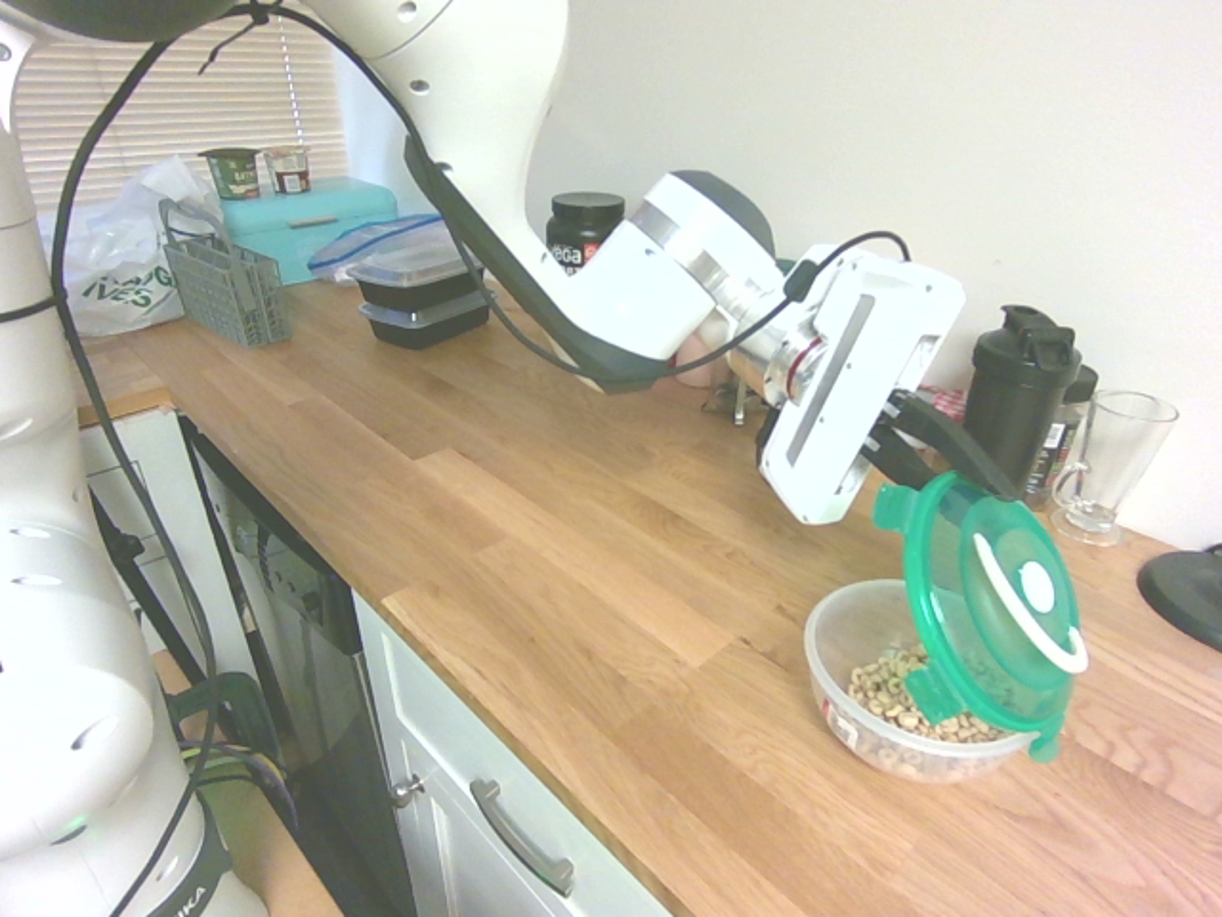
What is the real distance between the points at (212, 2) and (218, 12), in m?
0.010
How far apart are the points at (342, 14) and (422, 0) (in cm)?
4.0
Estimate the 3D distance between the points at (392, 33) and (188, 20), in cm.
11.9
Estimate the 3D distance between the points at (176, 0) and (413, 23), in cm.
12.6
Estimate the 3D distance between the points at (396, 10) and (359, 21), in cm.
2.0
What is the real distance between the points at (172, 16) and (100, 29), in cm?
2.5
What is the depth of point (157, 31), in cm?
25.3
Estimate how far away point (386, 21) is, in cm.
34.5
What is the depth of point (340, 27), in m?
0.358
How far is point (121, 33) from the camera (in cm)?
25.1
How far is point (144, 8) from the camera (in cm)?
24.0
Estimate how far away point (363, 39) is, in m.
0.359
